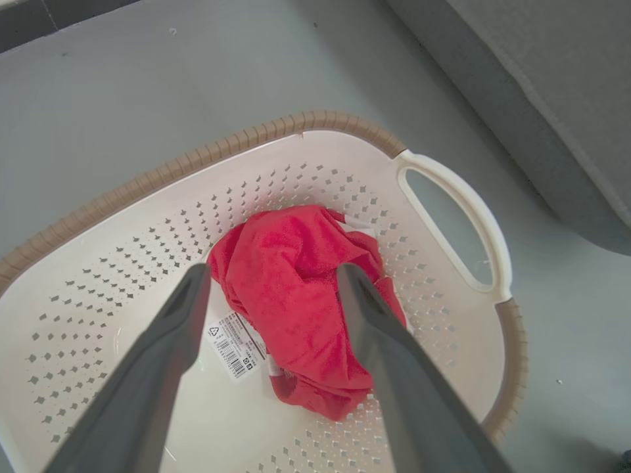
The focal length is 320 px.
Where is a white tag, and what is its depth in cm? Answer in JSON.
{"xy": [231, 334], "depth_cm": 31.0}
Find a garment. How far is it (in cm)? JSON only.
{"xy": [277, 257], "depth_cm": 25.7}
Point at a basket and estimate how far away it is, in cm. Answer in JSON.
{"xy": [67, 299], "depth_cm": 22.0}
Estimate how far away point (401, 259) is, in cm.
26.9
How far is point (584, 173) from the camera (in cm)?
29.0
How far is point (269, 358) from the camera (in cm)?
29.7
